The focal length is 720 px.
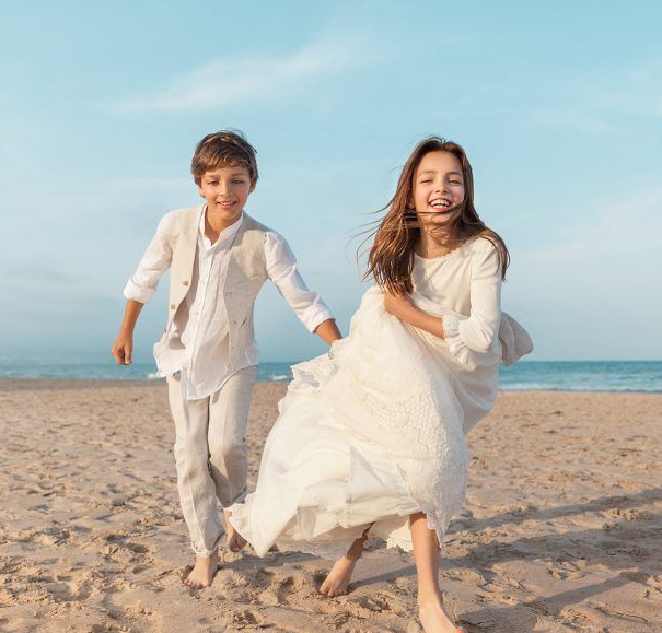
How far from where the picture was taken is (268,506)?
2.86m

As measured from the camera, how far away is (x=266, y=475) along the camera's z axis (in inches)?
118

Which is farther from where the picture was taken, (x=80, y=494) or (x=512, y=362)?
(x=80, y=494)

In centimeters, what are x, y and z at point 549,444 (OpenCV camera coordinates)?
(268, 157, 881)

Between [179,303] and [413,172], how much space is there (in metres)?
1.37

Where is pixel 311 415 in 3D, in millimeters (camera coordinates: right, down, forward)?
(-82, 416, 3012)

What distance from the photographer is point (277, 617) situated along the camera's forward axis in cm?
298

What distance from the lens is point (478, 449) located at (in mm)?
8376

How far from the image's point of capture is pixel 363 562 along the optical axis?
3785 mm

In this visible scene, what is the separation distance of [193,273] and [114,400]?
14071 millimetres

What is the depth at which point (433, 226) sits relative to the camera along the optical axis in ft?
9.75

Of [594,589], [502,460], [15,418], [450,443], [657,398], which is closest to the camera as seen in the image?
[450,443]

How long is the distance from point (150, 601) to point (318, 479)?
1.07m

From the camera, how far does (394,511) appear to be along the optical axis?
263 cm

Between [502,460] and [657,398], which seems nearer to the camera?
[502,460]

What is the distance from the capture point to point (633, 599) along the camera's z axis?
3.27 metres

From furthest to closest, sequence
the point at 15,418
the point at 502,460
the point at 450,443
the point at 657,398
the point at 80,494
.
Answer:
1. the point at 657,398
2. the point at 15,418
3. the point at 502,460
4. the point at 80,494
5. the point at 450,443

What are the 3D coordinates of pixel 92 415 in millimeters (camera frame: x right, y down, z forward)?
(-4163, 1738, 12628)

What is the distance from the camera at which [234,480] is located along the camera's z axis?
3.69 meters

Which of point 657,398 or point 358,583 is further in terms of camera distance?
point 657,398

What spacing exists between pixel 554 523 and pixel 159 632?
293cm

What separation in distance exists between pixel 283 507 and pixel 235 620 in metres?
0.56

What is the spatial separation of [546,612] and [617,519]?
6.80ft
